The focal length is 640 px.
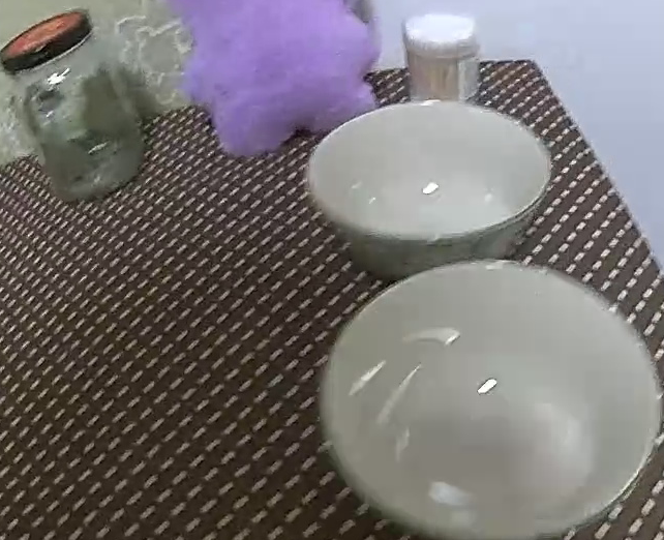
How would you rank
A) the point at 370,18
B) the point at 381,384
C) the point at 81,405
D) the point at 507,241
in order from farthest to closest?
the point at 370,18 > the point at 81,405 > the point at 507,241 > the point at 381,384

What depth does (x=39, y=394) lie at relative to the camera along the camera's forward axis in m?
0.350

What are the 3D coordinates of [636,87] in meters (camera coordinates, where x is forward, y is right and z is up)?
(0.582, 0.297, 0.203)

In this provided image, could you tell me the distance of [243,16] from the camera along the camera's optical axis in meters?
0.422

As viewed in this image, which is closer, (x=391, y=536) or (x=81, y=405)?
(x=391, y=536)

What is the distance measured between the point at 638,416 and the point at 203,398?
216 millimetres

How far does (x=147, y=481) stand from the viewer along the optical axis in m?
0.296

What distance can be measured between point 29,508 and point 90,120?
0.268 meters

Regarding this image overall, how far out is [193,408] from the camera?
1.062 feet

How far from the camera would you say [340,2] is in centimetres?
43.4

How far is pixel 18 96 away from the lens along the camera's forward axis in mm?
410

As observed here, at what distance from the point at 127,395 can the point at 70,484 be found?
5.9 cm

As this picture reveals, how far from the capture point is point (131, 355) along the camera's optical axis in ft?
1.174

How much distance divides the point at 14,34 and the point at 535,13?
452 millimetres

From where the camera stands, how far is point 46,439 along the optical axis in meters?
0.325

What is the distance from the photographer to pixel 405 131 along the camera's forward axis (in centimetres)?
37.0

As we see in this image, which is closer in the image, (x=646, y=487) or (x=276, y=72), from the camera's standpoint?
(x=646, y=487)

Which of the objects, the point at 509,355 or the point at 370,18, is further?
the point at 370,18

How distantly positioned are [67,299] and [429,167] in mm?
246

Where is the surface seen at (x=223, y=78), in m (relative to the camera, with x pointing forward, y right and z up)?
(0.440, -0.077, 0.140)

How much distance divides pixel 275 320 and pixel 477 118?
0.164m

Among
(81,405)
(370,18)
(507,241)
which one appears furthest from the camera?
(370,18)

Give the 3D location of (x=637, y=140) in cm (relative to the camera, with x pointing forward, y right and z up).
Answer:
(62.8, 32.0, 15.7)
